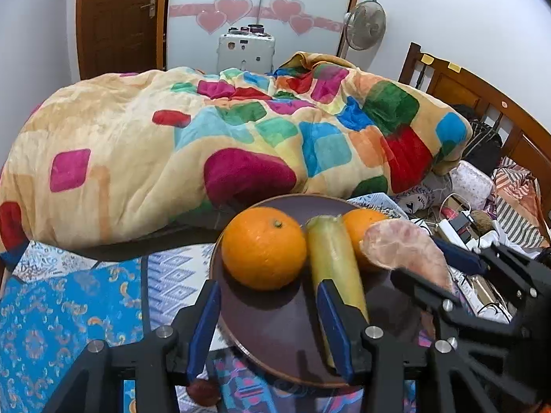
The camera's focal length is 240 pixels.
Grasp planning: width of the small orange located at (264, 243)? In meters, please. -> About 0.062 meters.
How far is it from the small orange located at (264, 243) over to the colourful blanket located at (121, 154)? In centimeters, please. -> About 33.4 centimeters.
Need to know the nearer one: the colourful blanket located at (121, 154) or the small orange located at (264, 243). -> The small orange.
